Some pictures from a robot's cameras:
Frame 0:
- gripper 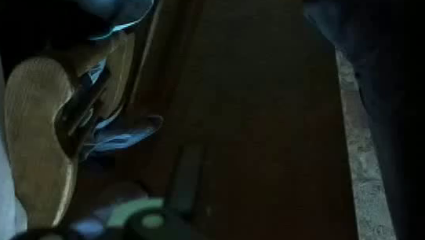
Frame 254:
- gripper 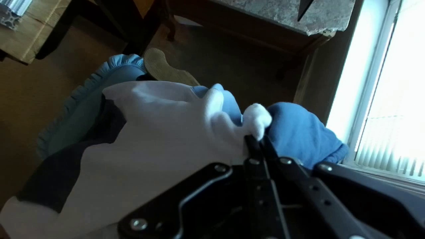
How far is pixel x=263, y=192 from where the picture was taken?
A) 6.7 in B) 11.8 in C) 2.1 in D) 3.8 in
D
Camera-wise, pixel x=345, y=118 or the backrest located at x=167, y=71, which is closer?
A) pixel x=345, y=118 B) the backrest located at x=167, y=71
B
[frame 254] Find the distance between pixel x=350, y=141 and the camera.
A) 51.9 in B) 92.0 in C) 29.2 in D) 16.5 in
C
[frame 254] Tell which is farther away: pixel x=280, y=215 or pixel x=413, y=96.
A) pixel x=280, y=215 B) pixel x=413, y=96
B
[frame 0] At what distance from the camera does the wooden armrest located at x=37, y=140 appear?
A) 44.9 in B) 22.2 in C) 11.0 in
B
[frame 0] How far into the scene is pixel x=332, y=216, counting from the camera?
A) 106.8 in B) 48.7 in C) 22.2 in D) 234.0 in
B
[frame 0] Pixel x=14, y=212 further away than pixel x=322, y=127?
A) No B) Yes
A
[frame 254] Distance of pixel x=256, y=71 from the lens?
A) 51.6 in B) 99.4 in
A
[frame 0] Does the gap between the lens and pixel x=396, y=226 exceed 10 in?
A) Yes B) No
A
